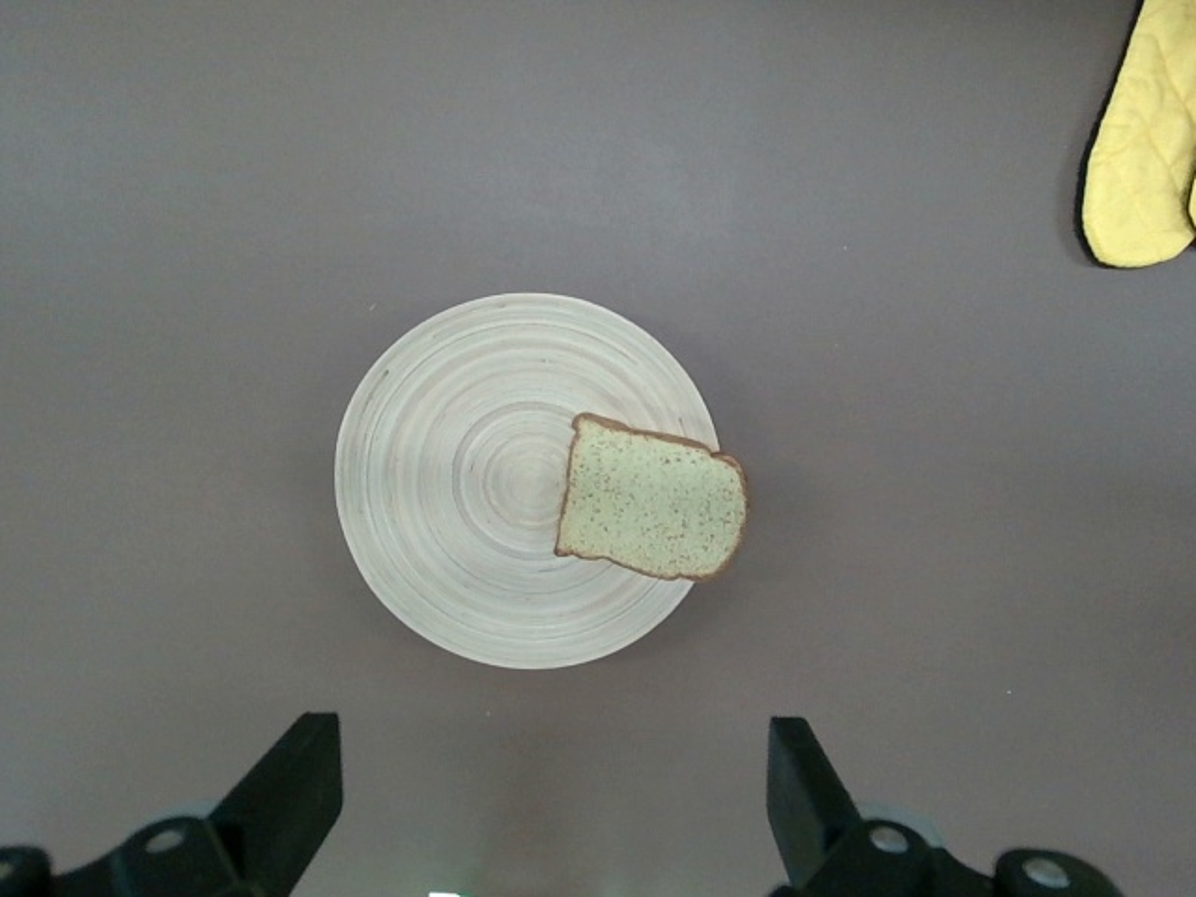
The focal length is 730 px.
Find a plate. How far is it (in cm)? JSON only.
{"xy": [455, 438], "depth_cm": 57.7}
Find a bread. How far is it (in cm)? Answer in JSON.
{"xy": [654, 499], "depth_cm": 55.2}
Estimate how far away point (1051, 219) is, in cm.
55.6
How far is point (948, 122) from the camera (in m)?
0.543
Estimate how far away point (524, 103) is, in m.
0.541
